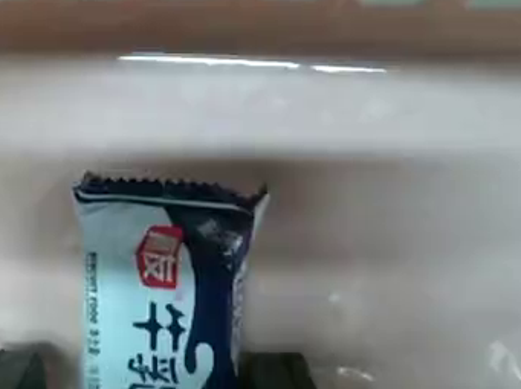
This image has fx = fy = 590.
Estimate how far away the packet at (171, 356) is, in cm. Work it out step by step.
Physical size ≈ 3.8 cm
Edges: (83, 351), (237, 361)
Size in the image = √((237 − 83)² + (361 − 351)²) = 154 px
Depth = focal length × physical size ÷ size in the image = 590 × 3.8 ÷ 154 = 14.6 cm
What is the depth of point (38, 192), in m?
0.162
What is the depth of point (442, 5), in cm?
13.0
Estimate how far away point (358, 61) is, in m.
0.151
